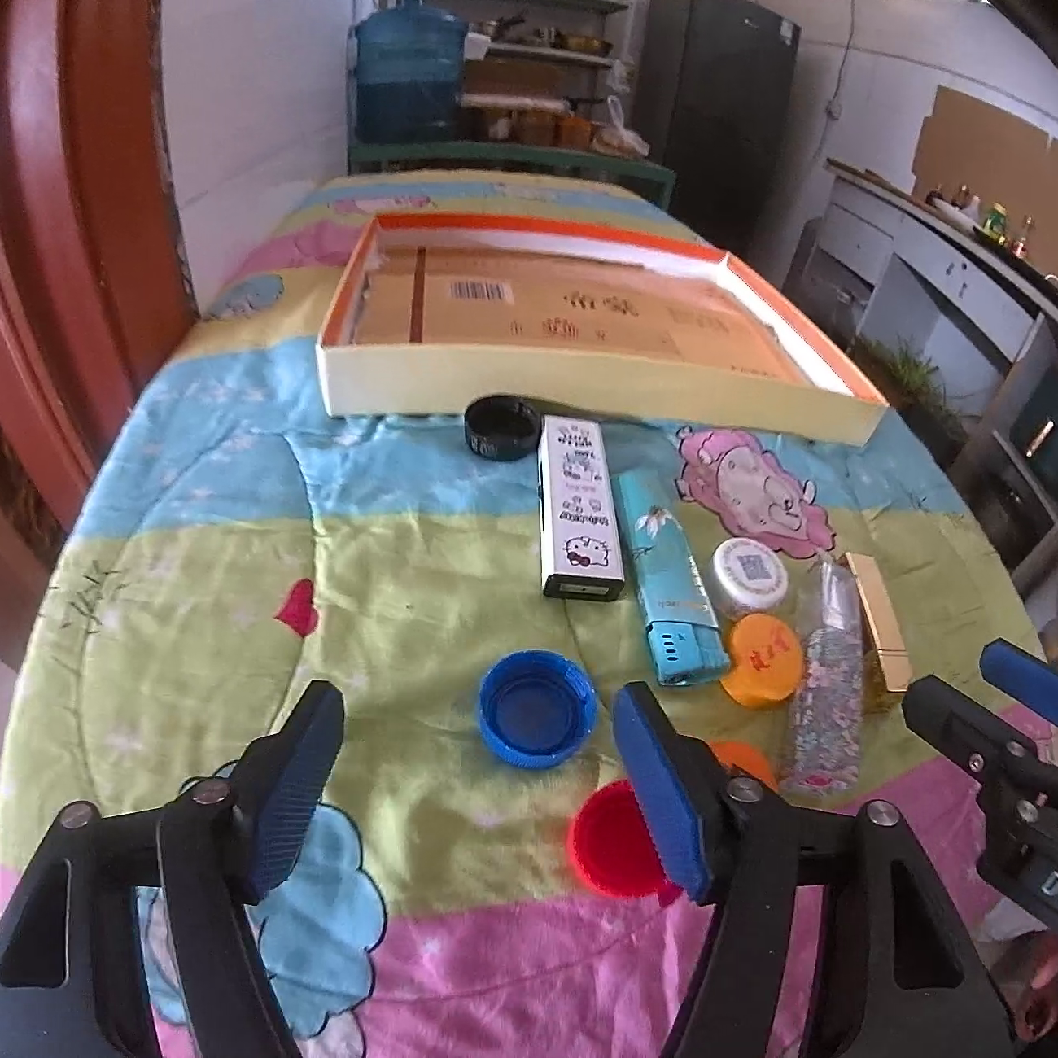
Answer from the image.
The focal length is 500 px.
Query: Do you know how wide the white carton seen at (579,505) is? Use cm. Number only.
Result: 2.7
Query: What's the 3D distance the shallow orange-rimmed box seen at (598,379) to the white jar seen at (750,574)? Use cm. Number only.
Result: 9.9
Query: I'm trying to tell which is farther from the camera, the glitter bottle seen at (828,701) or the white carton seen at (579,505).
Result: white carton
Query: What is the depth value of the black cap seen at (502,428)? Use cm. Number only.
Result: 19.0
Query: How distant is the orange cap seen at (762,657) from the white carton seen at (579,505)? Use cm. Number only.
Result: 7.7
